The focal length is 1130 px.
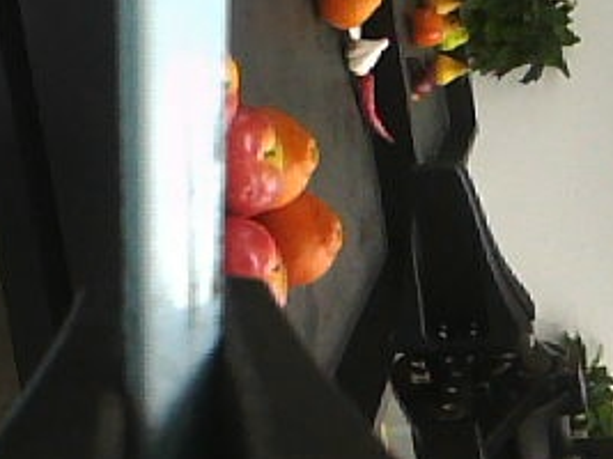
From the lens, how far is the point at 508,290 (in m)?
0.494

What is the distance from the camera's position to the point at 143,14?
8.5 centimetres

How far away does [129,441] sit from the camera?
0.276 feet

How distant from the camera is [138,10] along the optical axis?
3.33 inches

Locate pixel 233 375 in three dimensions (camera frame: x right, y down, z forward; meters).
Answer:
(-0.006, 0.011, 0.092)

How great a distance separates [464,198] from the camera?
49.0 cm

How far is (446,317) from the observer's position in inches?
19.57

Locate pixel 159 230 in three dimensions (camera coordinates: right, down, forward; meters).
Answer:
(-0.012, 0.000, 0.091)

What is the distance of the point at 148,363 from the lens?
91mm

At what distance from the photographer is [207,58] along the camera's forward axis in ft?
0.290

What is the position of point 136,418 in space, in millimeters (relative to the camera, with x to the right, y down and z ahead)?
(-13, 14, 88)

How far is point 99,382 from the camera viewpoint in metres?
0.087
